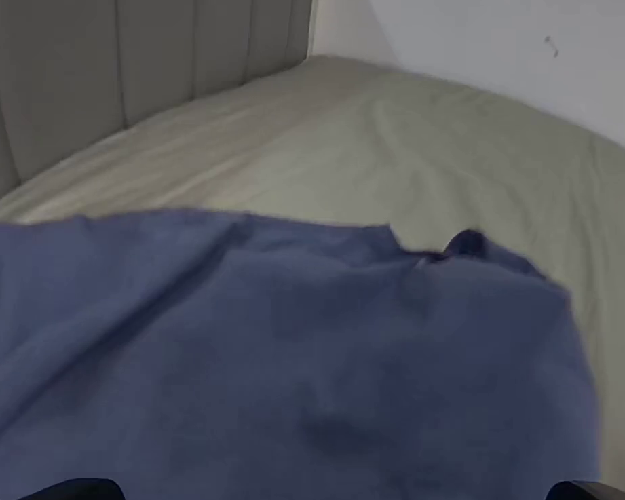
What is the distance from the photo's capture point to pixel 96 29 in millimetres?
350

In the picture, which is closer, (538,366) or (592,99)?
(538,366)

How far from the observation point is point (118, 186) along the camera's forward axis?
1.078 feet

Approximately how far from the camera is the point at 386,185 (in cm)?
35.8

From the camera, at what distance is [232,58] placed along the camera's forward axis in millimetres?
616

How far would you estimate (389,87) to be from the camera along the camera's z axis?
0.687 metres

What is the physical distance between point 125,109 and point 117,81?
1.63 inches

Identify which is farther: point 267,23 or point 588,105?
point 588,105

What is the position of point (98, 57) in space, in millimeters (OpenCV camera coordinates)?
(-245, -227, 370)

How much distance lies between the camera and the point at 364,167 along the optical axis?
0.385 metres

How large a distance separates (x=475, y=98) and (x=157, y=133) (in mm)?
629

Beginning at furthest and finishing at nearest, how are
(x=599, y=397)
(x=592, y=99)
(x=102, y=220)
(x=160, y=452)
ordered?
(x=592, y=99)
(x=102, y=220)
(x=599, y=397)
(x=160, y=452)

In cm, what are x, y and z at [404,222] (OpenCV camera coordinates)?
(7.5, -2.3, 31.0)

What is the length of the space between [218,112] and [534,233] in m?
0.412

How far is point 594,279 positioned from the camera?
279mm

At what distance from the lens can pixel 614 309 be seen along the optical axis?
24.9cm

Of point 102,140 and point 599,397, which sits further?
point 102,140

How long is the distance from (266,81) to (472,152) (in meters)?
0.389

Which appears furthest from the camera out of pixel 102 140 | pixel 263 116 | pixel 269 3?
pixel 269 3

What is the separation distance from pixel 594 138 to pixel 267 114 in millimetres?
732

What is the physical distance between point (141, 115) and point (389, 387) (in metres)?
0.478

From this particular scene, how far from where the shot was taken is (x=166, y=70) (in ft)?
1.595

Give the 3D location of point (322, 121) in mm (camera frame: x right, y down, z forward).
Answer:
(12, -167, 485)
